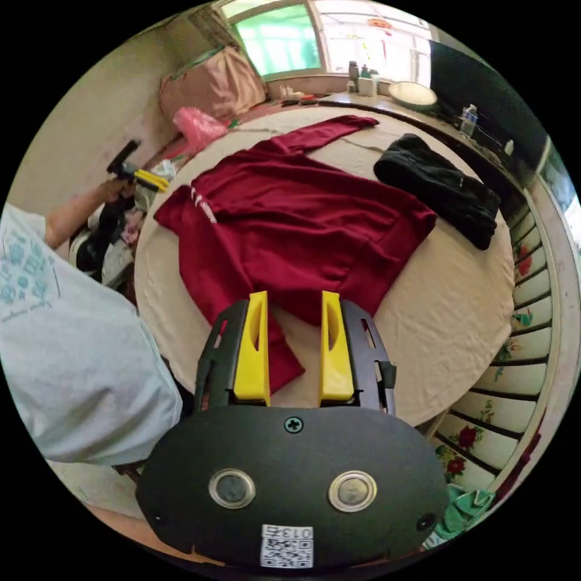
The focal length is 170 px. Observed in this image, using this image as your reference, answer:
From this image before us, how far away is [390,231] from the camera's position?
0.782 ft

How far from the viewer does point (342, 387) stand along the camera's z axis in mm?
61

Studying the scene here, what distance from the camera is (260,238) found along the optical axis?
28.0cm

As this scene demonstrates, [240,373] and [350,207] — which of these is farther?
[350,207]

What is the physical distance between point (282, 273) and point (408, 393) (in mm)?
252

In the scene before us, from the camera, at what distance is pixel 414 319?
20.9cm

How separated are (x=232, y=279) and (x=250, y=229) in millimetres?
103

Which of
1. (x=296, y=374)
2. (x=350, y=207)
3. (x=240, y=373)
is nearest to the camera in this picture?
(x=240, y=373)

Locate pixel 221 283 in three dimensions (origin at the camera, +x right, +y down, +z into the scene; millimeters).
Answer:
(-114, -19, 262)

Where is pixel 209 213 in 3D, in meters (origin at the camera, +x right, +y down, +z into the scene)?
(-0.171, -0.171, 0.305)

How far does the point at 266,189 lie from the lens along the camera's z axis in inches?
13.04

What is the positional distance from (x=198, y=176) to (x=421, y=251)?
0.616m

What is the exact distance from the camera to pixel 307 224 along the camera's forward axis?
271mm

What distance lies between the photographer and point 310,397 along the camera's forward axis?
203 mm

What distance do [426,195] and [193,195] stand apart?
20.83 inches

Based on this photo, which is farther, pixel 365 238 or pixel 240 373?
pixel 365 238

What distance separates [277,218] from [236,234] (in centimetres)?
8.1

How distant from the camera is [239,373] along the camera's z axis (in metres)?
0.066

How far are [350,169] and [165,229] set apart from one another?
51.5cm

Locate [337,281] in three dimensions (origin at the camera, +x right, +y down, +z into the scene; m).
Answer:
(0.063, -0.020, 0.228)

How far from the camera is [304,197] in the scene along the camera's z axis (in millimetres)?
301

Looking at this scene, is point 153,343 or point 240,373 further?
point 153,343

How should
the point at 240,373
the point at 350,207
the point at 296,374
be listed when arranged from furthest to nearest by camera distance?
1. the point at 350,207
2. the point at 296,374
3. the point at 240,373
